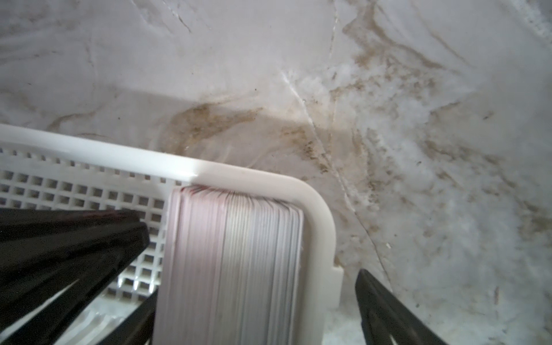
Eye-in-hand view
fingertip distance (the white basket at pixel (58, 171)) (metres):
0.14
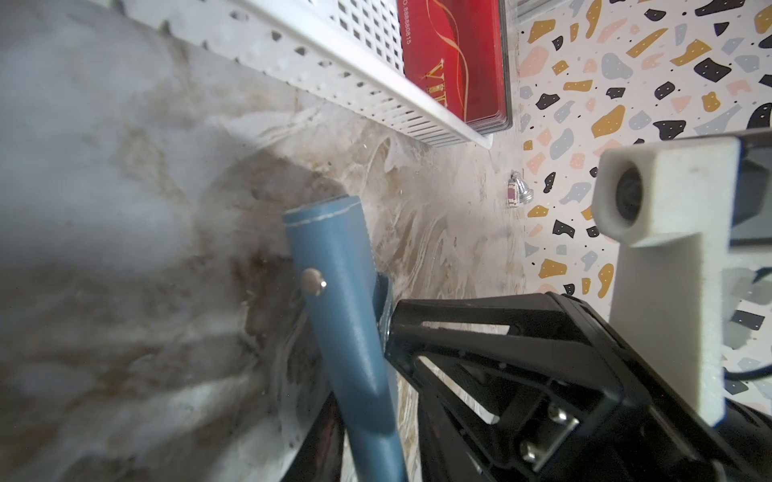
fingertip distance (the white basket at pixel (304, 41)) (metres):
0.11
